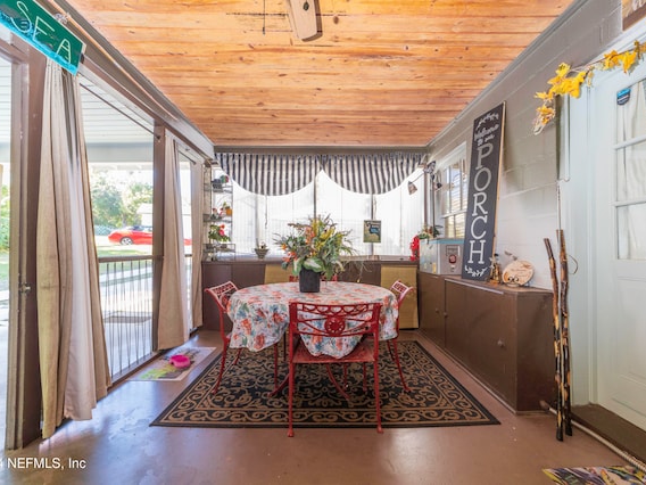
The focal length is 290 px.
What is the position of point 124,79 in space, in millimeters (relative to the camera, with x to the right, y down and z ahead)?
(-1705, -1404, 2535)

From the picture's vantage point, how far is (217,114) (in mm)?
3445

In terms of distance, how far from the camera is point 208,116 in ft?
11.5

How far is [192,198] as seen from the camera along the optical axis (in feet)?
13.0

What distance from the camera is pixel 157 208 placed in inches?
124

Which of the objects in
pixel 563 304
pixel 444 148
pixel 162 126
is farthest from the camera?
pixel 444 148

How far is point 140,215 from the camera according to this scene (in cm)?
453

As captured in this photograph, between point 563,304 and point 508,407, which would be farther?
point 508,407

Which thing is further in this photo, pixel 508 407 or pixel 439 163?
pixel 439 163

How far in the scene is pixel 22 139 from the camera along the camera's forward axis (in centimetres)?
170

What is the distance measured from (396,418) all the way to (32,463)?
2110 mm

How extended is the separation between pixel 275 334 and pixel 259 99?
2413 millimetres

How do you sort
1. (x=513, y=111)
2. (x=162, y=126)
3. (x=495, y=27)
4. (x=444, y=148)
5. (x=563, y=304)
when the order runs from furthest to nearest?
(x=444, y=148) → (x=162, y=126) → (x=513, y=111) → (x=495, y=27) → (x=563, y=304)

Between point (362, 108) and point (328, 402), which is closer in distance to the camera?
point (328, 402)

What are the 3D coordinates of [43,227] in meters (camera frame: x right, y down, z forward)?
(-1.64, -0.09, 1.73)

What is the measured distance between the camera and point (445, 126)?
12.4ft

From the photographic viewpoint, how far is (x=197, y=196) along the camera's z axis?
13.1ft

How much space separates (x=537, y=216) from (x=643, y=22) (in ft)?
4.01

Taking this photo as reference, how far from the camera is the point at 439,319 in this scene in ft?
10.7

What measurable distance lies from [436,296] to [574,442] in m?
1.74

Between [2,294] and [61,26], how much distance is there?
3837 millimetres

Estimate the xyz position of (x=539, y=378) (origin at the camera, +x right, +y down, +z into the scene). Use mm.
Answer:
(1523, 954, 2034)

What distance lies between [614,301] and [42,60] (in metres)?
3.88
